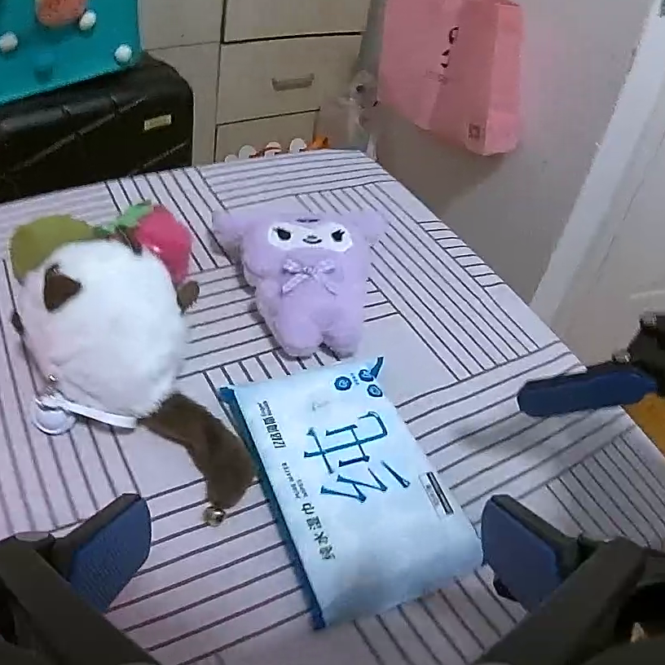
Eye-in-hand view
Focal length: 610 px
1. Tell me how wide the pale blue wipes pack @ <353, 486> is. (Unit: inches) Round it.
Best guess: 3 inches.
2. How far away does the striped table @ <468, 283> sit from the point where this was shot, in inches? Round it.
15 inches.
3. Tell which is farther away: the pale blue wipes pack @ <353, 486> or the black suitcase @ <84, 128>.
That would be the black suitcase.
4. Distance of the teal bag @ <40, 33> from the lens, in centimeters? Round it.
Estimated at 69 centimeters.
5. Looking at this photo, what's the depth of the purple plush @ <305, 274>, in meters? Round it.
Somewhere near 0.32 meters.
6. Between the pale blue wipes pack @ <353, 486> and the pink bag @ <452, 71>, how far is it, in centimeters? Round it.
Approximately 86 centimeters.
